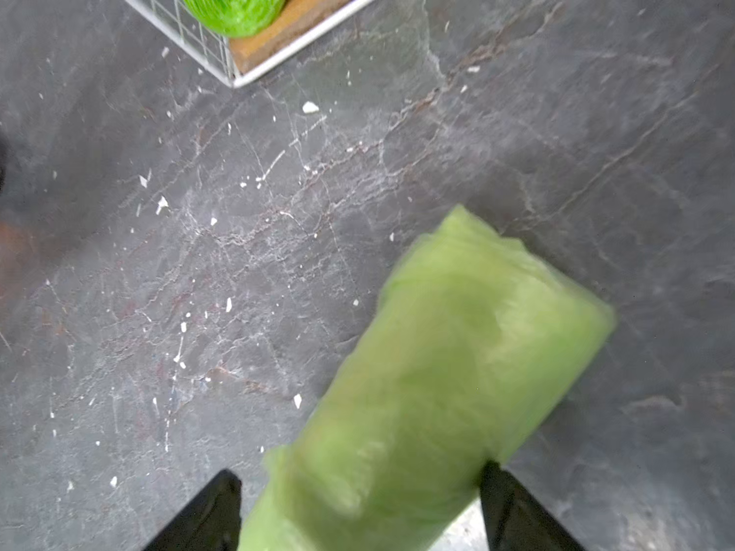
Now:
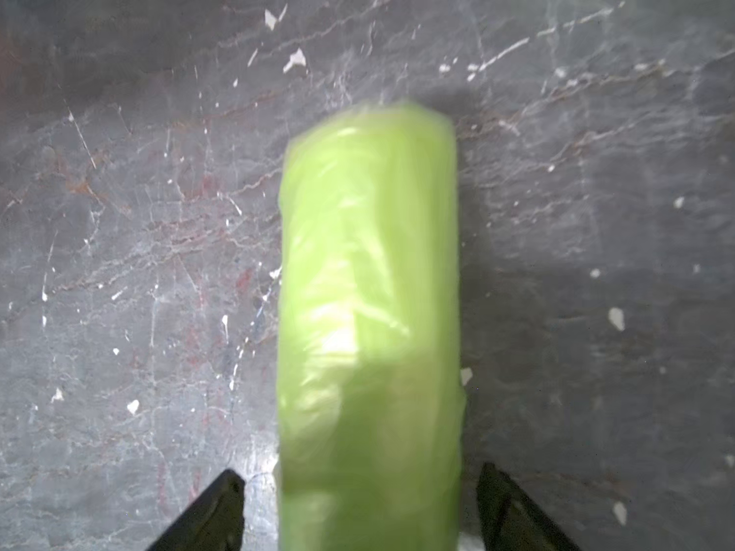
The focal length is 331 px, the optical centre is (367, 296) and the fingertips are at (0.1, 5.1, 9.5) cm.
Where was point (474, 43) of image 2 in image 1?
[256, 162]
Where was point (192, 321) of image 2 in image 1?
[137, 408]
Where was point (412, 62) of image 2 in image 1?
[225, 186]
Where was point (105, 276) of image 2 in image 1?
[83, 390]
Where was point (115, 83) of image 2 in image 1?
[68, 251]
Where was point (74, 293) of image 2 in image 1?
[68, 407]
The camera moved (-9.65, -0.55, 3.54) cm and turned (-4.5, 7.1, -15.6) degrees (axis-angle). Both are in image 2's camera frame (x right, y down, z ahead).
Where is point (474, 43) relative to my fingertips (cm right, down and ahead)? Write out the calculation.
Match in image 1: (256, 162)
Lens distortion: small
With the camera's turn undone = (256, 162) rotated by (4.5, -7.1, 15.6) degrees = (251, 91)
Shift in x = 251 - 474 = -223 px
Pixels from centre = 251 - 367 = -116 px
Depth = (focal length × move right - pixels from centre × move ahead) / shift = (331 × (-9.65) - (-116) × 3.54) / (-223) = (-3194.15 - (-410.64)) / (-223) = -2783.51 / (-223) = 12.5 cm
Right of the camera ≈ 4.1 cm
Down from the camera ≈ -8.9 cm
From the fingertips = (right, down, depth) - fingertips = (4.1, -8.9, 12.5) - (0.1, 5.1, 9.5) = (4.0, -14.0, 3.0) cm
Would the fingertips close on that exact spot? no
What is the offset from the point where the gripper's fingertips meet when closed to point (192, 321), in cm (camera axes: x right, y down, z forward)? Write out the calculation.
Match in image 1: (137, 408)
Lens distortion: small
With the camera's turn undone = (137, 408) rotated by (4.5, -7.1, 15.6) degrees = (54, 313)
Shift in x = 54 - 192 = -138 px
Pixels from centre = 54 - 367 = -313 px
Depth = (focal length × move right - pixels from centre × move ahead) / shift = (331 × (-9.65) - (-313) × 3.54) / (-138) = (-3194.15 - (-1108.02)) / (-138) = -2086.13 / (-138) = 15.1 cm
Right of the camera = (x - centre x) × depth / focal length = (192 - 367) × 15.1 / 331 = -8.0 cm
Down from the camera = (y - centre y) × depth / focal length = (321 - 296) × 15.1 / 331 = 1.1 cm
From the fingertips = (right, down, depth) - fingertips = (-8.0, 1.1, 15.1) - (0.1, 5.1, 9.5) = (-8.1, -4.0, 5.6) cm
Would the fingertips close on that exact spot? no
